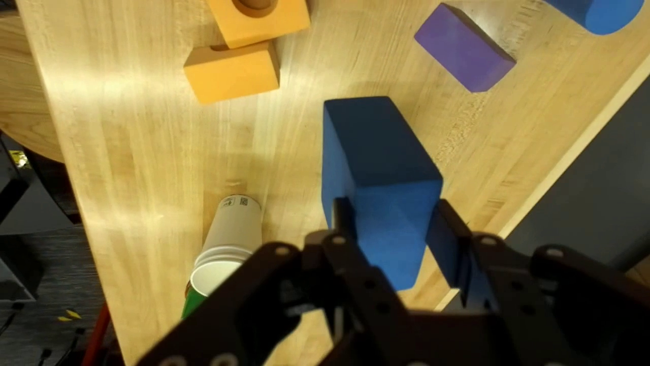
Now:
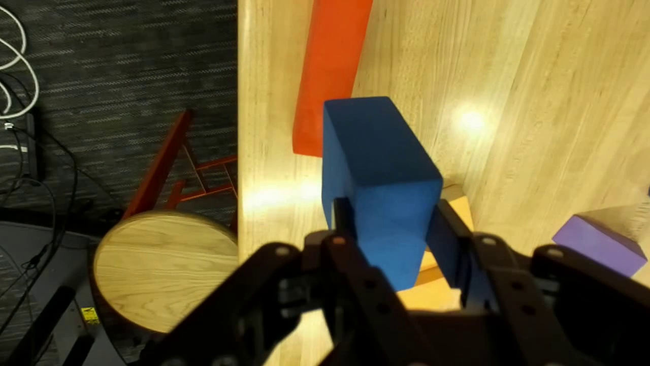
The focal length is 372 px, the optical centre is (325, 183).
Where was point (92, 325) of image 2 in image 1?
[23, 170]
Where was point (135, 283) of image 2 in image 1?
[15, 99]
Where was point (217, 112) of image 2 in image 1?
out of view
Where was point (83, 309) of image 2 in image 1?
[12, 153]
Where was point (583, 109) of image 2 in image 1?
out of view
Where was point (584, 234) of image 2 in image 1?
[447, 28]
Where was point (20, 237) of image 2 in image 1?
out of view
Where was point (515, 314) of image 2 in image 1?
on the gripper
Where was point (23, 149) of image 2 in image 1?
out of view
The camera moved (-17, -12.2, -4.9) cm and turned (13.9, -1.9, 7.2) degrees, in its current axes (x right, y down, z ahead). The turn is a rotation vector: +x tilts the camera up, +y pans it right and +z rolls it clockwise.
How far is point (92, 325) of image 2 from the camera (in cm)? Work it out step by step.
Match in image 1: (23, 170)
Lens distortion: small
Without the rotation = (23, 170) rotated by (-13.9, 1.9, -7.2) degrees = (40, 298)
Disparity in x = 40 − 92 = -52 px
Pixels from centre = 40 − 325 = -285 px
Depth = (focal length × move right − pixels from centre × move ahead) ÷ disparity = (372 × (-17) − (-285) × (-4.9)) ÷ (-52) = (-6324 − 1396.5) ÷ (-52) = -7720.5 ÷ (-52) = 148.5 cm
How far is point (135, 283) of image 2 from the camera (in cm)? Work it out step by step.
Match in image 1: (15, 99)
Lens distortion: small
Without the rotation = (15, 99) rotated by (-13.9, 1.9, -7.2) degrees = (37, 228)
Disparity in x = 37 − 135 = -98 px
Pixels from centre = 37 − 325 = -288 px
Depth = (focal length × move right − pixels from centre × move ahead) ÷ disparity = (372 × (-17) − (-288) × (-4.9)) ÷ (-98) = (-6324 − 1411.2) ÷ (-98) = -7735.2 ÷ (-98) = 78.9 cm
